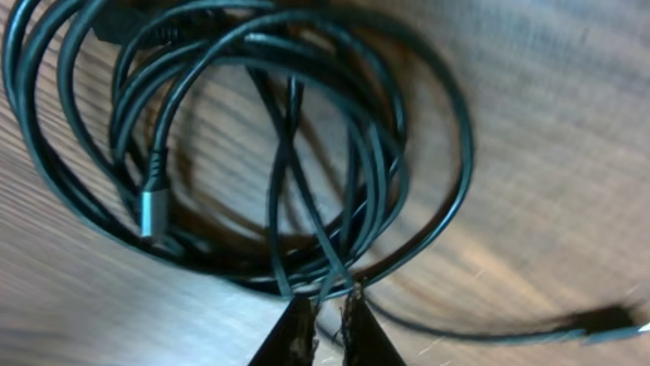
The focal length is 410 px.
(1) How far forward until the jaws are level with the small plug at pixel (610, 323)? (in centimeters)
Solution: About 5.9cm along the axis.
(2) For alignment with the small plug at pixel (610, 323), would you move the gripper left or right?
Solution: Should be right.
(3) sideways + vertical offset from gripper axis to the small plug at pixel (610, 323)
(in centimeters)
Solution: It's 12.3cm to the right and 6.4cm down.
